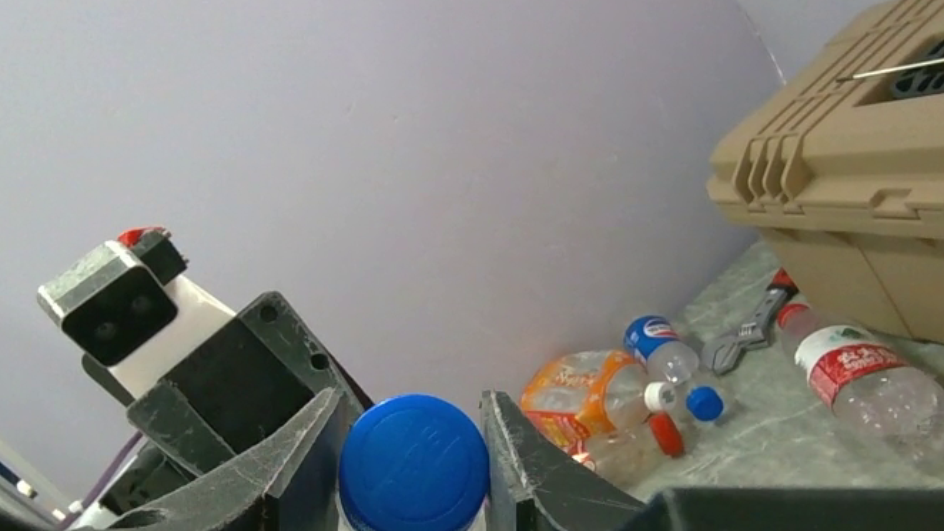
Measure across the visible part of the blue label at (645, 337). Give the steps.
True size ≈ 5.4 cm
Endpoints: (627, 349), (667, 323)
Size in the image = √((667 - 627)² + (349 - 323)²) = 48 px
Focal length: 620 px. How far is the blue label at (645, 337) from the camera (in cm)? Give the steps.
Depth = focal length · true size / size in the image = 620 · 5.4 / 48 = 69.8 cm
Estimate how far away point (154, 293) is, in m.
0.260
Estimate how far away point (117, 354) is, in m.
0.264
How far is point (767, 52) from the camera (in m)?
0.782
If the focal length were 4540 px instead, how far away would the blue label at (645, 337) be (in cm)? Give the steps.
Depth = focal length · true size / size in the image = 4540 · 5.4 / 48 = 510.8 cm
